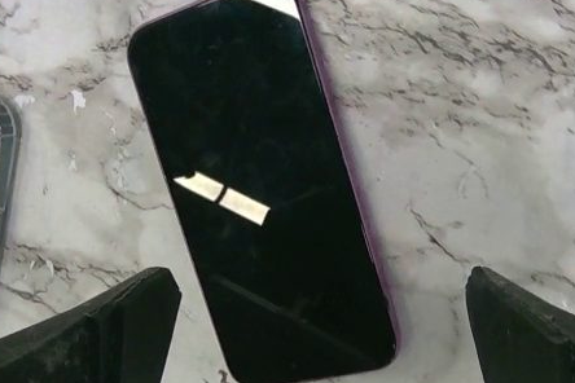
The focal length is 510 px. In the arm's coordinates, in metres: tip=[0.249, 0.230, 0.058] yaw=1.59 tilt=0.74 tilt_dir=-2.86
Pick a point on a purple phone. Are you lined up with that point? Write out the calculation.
Purple phone: pixel (225, 67)
Spot straight below the gripper: (344, 252)
Gap right in the picture ≈ -0.042 m
Gap up in the picture ≈ 0.066 m
Picture right, in the arm's axes = (cos(yaw), sin(yaw)) = (cos(1.59), sin(1.59)) = (-0.019, 1.000)
Picture up, in the arm's axes = (-sin(yaw), cos(yaw)) = (-1.000, -0.019)
Move = gap right · picture right + gap up · picture up = -0.042 · (-0.019, 1.000) + 0.066 · (-1.000, -0.019) = (-0.065, -0.043) m
New position = tip + move = (0.249, 0.230) + (-0.065, -0.043) = (0.184, 0.187) m
Length of the move = √((-0.065)² + (-0.043)²) = 0.078 m
Lined up (within 0.02 m)? 0.078 ≥ 0.02, so no
